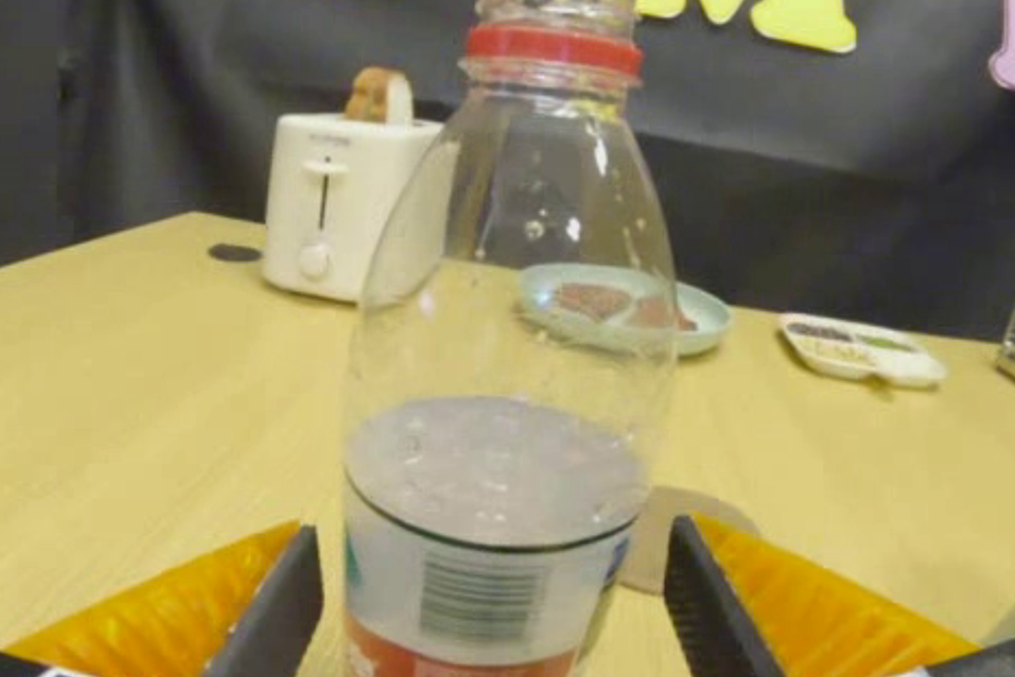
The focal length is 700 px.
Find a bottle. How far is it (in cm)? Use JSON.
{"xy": [519, 294], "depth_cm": 11.1}
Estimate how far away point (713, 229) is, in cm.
84.8
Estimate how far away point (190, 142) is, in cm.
87.5
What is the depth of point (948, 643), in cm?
7.6
